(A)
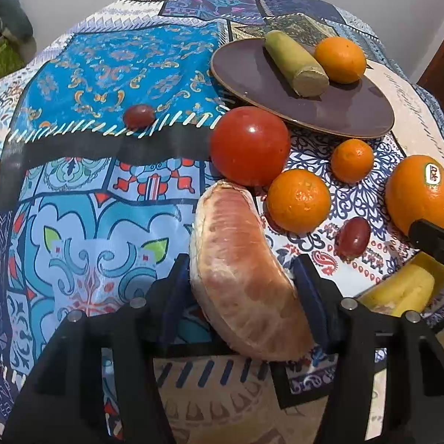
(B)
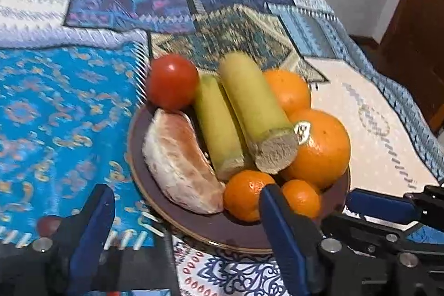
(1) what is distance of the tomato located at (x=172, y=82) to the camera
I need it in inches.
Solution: I'd estimate 9.2 inches.
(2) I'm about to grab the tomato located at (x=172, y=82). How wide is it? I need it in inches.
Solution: Something like 1.7 inches.
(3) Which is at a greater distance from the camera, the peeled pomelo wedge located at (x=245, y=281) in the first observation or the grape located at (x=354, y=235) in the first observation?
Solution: The farther one is the grape.
